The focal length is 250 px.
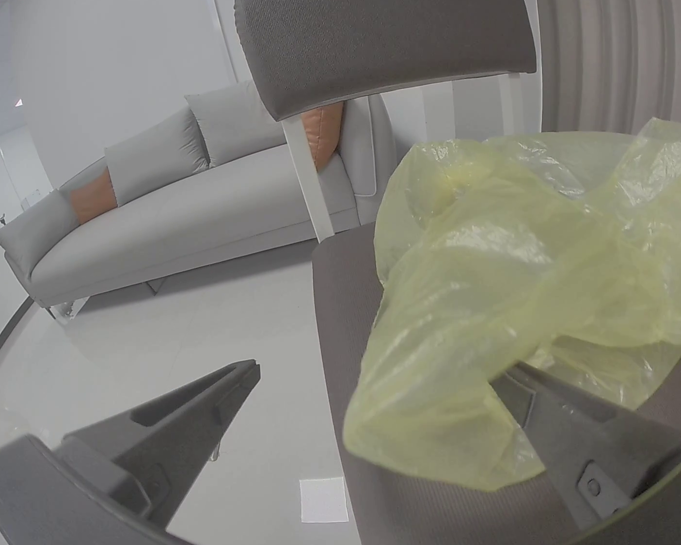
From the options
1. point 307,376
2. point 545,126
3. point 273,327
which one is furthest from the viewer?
point 545,126

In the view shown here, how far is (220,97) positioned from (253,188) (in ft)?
2.157

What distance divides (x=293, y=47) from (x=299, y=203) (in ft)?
2.100

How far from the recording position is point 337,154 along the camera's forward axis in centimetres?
78.2

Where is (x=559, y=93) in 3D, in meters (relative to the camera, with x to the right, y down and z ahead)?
(1.457, -1.165, 1.026)

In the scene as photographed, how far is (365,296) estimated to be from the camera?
0.789 feet

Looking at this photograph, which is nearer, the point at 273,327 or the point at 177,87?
the point at 273,327

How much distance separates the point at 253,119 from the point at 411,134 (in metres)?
0.754

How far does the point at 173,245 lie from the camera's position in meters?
0.908

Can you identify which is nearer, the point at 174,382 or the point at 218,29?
the point at 174,382

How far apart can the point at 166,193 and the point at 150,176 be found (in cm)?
30.5

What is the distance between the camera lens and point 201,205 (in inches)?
33.15

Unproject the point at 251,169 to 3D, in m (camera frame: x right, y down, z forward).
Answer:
(-0.349, -0.382, 0.889)

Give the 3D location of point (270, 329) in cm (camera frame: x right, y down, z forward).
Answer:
(-23.5, 19.5, 83.6)

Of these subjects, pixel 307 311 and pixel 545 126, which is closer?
pixel 307 311

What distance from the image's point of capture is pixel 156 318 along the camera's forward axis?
1.024 metres

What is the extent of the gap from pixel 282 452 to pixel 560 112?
227.7 cm

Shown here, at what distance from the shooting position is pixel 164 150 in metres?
1.110

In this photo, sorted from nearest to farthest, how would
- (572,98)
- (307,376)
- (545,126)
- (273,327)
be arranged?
(307,376) < (273,327) < (572,98) < (545,126)

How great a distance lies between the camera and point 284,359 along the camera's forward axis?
0.735 meters

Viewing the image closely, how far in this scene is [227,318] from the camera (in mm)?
924

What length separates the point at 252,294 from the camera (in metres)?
0.999

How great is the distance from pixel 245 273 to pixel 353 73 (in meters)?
1.030
